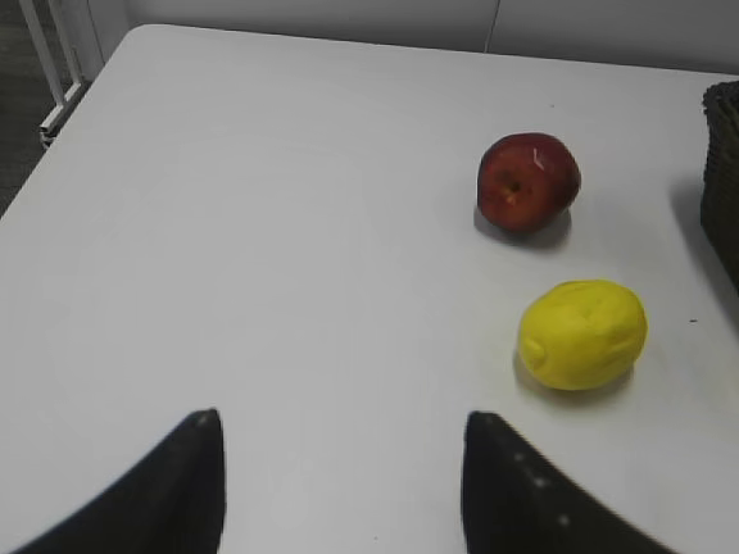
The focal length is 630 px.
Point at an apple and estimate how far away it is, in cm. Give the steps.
Pixel: (527, 180)
Opposite edges: (529, 134), (529, 234)
Apparent size = 234 - 134 = 100 px
Actual size: about 6.7 cm
Depth = focal length * actual size / apparent size = 630 * 6.7 / 100 = 42.2 cm
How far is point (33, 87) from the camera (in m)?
1.83
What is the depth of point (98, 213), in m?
0.47
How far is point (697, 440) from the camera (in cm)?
35.2
